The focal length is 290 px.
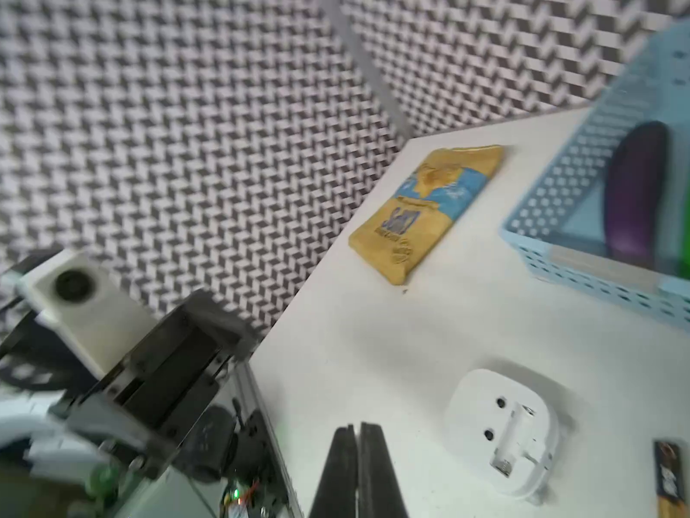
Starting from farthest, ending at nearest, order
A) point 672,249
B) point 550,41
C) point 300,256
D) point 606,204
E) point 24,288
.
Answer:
point 300,256
point 550,41
point 606,204
point 672,249
point 24,288

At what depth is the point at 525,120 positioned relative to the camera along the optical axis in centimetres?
54.3

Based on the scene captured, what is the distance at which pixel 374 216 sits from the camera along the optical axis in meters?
0.657

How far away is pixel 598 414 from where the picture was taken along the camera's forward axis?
24.1 centimetres

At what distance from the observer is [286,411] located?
18.81 inches

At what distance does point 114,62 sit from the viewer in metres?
0.500

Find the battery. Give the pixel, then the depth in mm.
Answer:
[671, 475], 197 mm

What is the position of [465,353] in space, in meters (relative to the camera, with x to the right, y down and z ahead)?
(0.144, 0.106, 0.344)

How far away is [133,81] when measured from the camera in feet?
1.697

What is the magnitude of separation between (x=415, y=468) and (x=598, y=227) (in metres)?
0.321

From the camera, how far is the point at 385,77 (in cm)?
71.6

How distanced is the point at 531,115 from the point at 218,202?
0.629m

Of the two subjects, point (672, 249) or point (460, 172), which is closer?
point (672, 249)

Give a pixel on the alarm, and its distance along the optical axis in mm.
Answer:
(504, 430), 246 mm

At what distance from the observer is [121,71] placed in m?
0.506

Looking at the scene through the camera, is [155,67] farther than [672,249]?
Yes

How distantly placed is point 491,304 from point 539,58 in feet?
1.235

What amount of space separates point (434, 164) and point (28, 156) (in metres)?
0.726

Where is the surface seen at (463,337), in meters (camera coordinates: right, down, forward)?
(0.147, 0.091, 0.359)
